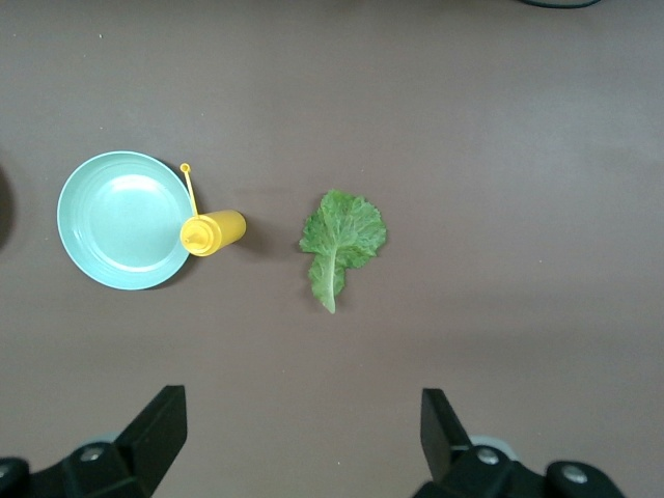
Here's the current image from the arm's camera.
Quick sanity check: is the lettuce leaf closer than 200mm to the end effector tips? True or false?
false

